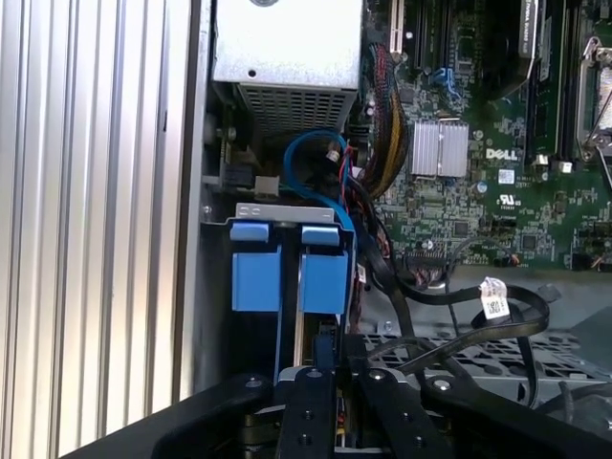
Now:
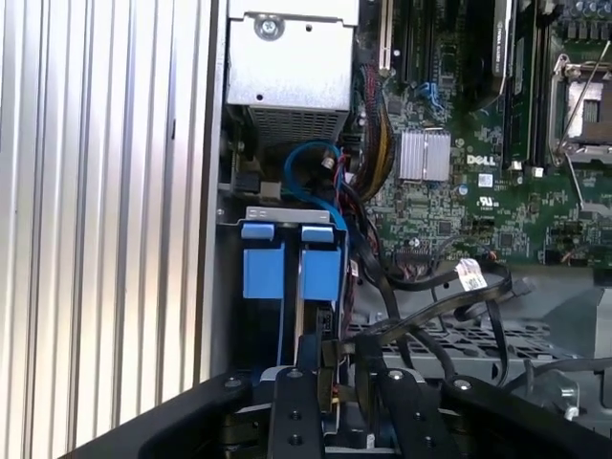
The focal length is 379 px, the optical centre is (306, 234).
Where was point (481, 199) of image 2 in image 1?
[501, 197]
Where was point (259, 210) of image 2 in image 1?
[252, 207]
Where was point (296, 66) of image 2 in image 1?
[296, 36]
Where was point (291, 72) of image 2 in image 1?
[289, 43]
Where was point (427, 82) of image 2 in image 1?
[443, 68]
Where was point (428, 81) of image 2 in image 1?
[444, 67]
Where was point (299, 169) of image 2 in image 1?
[301, 163]
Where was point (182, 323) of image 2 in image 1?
[173, 331]
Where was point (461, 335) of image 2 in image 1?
[480, 347]
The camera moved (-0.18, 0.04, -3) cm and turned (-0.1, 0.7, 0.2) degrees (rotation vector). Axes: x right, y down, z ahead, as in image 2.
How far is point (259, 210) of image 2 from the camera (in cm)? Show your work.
Match in image 1: (252, 207)
Lens distortion: small
With the camera's turn undone = (252, 207) rotated by (0.1, -0.7, -0.2) degrees = (247, 206)
Disparity in x = 247 - 259 = -12 px
Pixels from centre = 247 - 306 = -59 px
Depth = (focal length * move right - pixels from centre * move ahead) / disparity = (379 * (-0.18) - (-59) * (-3)) / (-12) = (-68.22 - 177) / (-12) = -245.22 / (-12) = 20.4 cm
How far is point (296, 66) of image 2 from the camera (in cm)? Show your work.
Match in image 1: (296, 36)
Lens distortion: small
With the camera's turn undone = (296, 36) rotated by (0.1, -0.7, -0.2) degrees = (291, 35)
Disparity in y = 35 - 66 = -31 px
Pixels from centre = 35 - 234 = -199 px
Depth = (focal length * move down - pixels from centre * move ahead) / disparity = (379 * 0.04 - (-199) * (-3)) / (-31) = (15.16 - 597) / (-31) = -581.84 / (-31) = 18.8 cm
